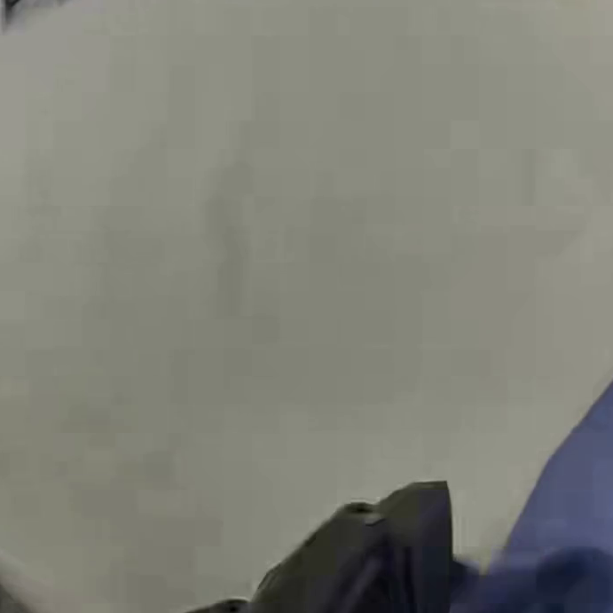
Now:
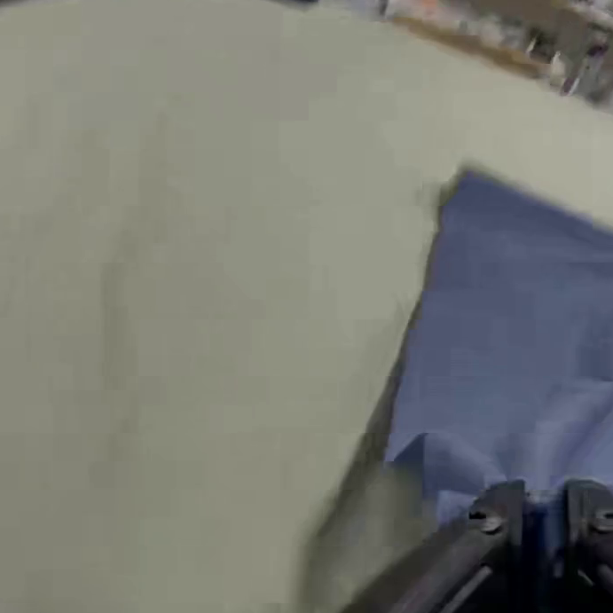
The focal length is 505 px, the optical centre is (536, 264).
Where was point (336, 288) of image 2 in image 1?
[472, 189]
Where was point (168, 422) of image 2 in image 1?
[300, 344]
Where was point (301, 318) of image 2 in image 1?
[438, 221]
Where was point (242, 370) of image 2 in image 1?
[380, 280]
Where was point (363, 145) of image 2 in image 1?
[474, 54]
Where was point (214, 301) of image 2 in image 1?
[340, 214]
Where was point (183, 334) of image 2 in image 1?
[309, 251]
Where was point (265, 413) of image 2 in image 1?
[410, 323]
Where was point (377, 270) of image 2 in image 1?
[513, 168]
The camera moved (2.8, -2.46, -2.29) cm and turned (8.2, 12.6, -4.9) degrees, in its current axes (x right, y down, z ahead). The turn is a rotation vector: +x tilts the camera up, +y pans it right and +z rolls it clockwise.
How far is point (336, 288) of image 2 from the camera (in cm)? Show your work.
Match in image 1: (472, 189)
Lens distortion: too large to triangulate
Estimated depth ≈ 30.8 cm
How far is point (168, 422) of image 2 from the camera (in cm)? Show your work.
Match in image 1: (300, 344)
Lens distortion: too large to triangulate
Estimated depth ≈ 18.9 cm
